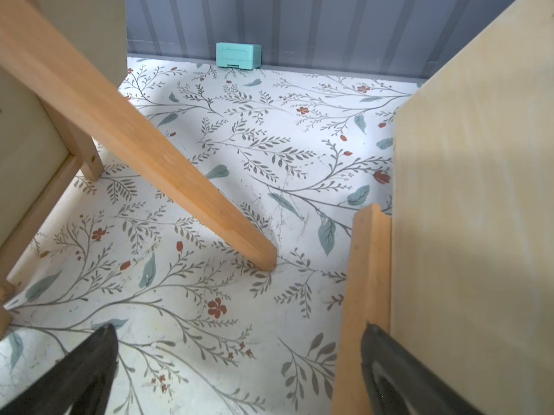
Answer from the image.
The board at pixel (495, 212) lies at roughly 12 cm from the camera.
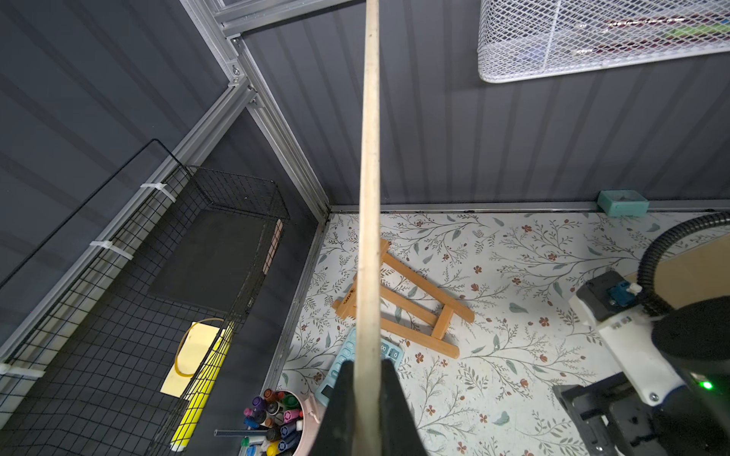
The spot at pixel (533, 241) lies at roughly 55 cm from the camera.
